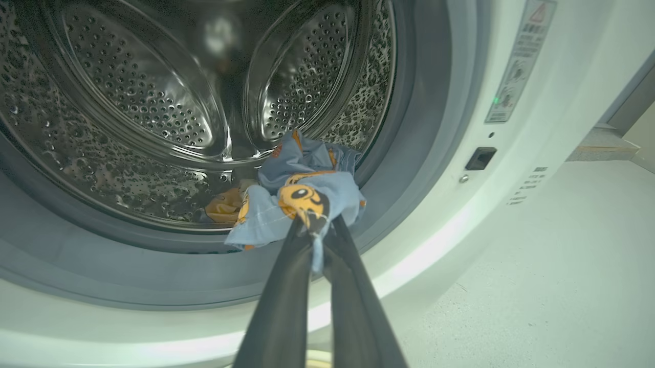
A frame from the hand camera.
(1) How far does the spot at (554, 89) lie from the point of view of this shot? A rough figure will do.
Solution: 16 centimeters
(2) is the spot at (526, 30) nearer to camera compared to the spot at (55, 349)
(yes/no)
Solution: yes
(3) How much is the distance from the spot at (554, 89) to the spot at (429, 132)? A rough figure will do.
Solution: 9 centimeters
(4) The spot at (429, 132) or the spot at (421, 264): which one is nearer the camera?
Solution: the spot at (429, 132)
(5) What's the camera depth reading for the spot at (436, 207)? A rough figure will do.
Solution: 23 centimeters
